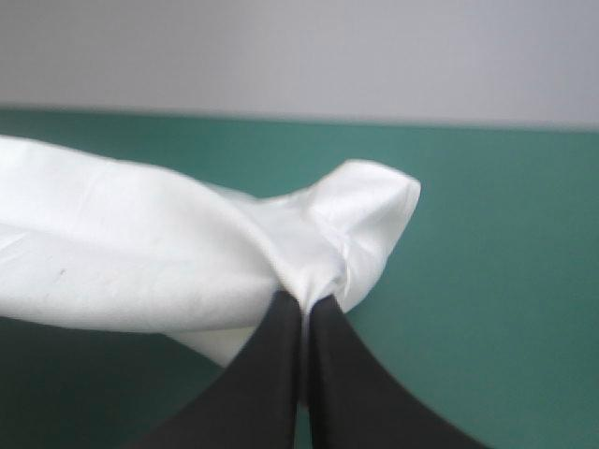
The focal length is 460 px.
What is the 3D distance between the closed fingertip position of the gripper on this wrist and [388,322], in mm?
290

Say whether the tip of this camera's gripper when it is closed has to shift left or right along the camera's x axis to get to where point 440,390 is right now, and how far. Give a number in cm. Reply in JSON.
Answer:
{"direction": "right", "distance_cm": 11.1}

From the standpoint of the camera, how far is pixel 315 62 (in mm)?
538

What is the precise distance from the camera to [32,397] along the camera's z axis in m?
0.36

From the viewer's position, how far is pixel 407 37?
1.834ft

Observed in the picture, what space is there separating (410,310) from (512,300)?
89mm

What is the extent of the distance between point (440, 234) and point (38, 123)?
0.41m

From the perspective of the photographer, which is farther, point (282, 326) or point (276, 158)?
point (276, 158)

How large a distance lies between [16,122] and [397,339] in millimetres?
425

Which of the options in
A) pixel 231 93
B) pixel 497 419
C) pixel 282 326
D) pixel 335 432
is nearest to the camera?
pixel 335 432

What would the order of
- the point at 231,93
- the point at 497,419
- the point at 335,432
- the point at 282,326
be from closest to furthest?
the point at 335,432
the point at 282,326
the point at 497,419
the point at 231,93

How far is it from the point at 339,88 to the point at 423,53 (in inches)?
4.51

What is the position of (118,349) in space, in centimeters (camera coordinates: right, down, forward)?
(-14.5, 11.8, 37.5)

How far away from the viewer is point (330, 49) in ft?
1.80

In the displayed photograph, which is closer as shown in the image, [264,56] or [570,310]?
[570,310]

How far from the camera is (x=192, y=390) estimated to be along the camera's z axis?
36.0cm

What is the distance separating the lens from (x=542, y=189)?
1.445 ft

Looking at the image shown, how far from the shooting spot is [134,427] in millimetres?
351

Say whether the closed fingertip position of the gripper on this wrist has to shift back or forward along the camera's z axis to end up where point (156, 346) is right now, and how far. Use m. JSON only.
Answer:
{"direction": "forward", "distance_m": 0.252}

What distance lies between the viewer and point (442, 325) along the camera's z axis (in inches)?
15.49

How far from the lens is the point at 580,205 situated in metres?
0.43

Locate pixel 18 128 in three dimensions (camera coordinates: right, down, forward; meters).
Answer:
(-0.281, -0.075, 0.469)

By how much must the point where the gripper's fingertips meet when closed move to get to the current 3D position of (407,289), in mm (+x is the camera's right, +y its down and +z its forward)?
(94, 44, 284)

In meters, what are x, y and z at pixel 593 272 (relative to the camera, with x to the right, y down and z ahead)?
(0.260, 0.062, 0.412)

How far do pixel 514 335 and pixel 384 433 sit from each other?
1.236 ft

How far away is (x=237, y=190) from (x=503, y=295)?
255 mm

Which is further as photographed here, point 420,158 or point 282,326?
point 420,158
